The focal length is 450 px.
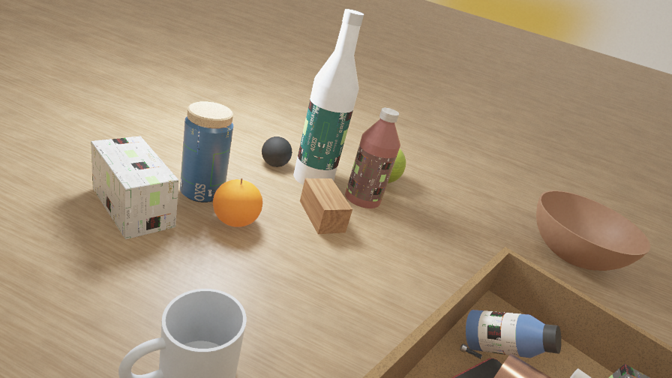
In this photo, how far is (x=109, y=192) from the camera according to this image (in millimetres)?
589

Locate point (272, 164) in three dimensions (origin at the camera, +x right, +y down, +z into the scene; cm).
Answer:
(-11.6, -4.5, 81.5)

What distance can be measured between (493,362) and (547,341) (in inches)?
2.97

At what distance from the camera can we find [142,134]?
0.82 m

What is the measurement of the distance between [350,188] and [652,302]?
1.776 feet

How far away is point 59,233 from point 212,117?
0.24 metres

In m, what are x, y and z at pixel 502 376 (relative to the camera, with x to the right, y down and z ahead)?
(0.171, 0.192, 0.455)

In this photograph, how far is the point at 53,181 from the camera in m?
0.65

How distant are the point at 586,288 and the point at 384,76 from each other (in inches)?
41.38

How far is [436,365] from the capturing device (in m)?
0.52

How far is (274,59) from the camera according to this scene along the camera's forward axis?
1.44 metres

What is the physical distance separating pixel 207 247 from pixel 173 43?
947 mm

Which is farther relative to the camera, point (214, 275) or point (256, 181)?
point (256, 181)

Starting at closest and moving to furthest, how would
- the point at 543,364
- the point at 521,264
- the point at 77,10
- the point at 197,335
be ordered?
1. the point at 197,335
2. the point at 543,364
3. the point at 521,264
4. the point at 77,10

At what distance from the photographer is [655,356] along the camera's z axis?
54.1 cm

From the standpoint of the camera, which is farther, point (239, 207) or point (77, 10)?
point (77, 10)

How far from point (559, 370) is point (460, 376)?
151mm

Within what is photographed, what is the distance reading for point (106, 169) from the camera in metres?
0.58

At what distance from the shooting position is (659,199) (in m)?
1.18

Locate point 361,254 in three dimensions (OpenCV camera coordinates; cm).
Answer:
(3.9, 9.9, 67.0)

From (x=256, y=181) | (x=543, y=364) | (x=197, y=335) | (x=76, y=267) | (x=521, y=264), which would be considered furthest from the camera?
(x=256, y=181)

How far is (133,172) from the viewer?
1.873 feet
